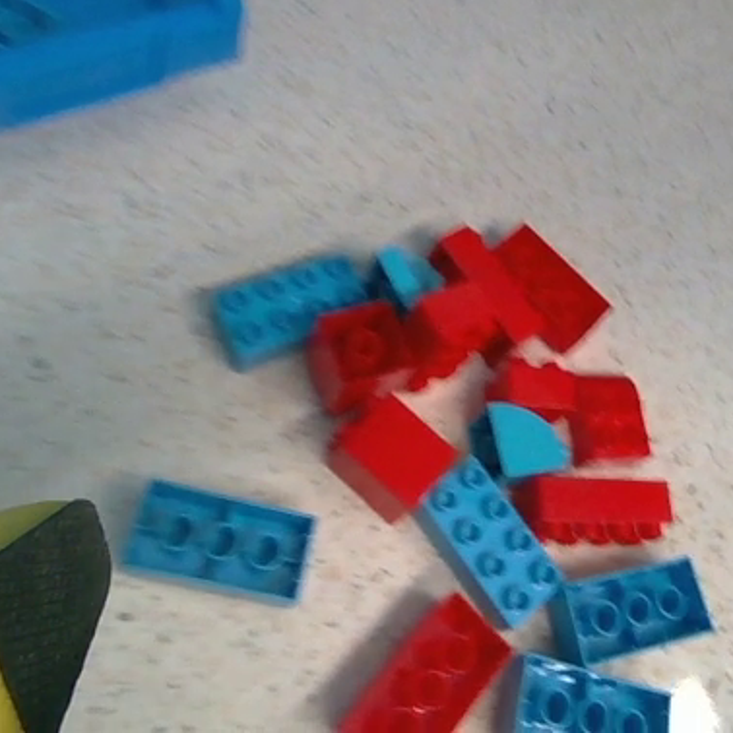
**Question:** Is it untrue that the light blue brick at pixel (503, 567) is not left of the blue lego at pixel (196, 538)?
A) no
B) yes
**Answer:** A) no

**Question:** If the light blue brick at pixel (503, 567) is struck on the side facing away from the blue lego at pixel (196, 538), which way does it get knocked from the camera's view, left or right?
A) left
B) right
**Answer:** A) left

